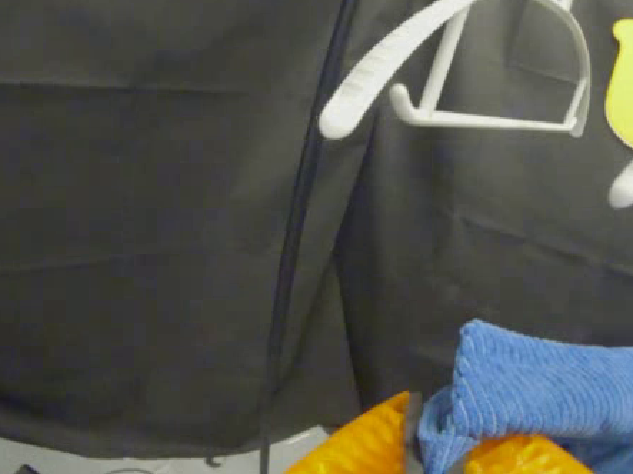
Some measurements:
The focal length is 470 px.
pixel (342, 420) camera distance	125.3 cm
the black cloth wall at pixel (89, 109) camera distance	69.0 cm
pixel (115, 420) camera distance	94.2 cm
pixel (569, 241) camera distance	80.9 cm
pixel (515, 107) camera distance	87.3 cm
